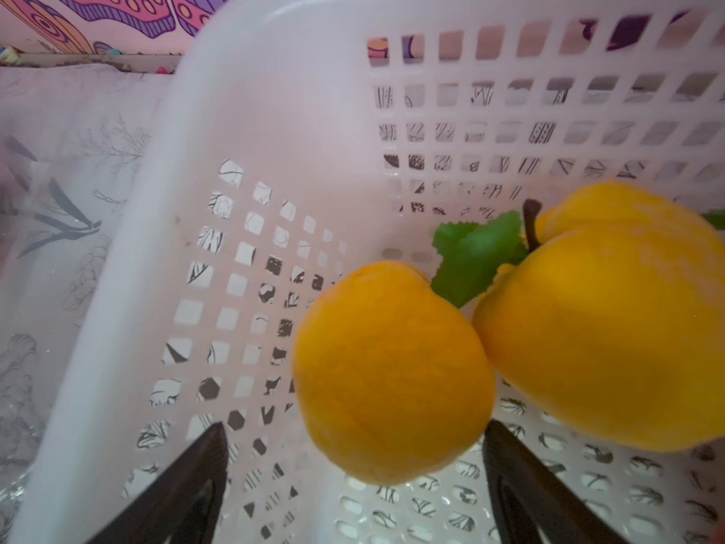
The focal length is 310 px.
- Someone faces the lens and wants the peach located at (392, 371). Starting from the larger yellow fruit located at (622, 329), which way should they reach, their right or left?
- Right
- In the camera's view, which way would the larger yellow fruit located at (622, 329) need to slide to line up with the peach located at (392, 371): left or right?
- Left
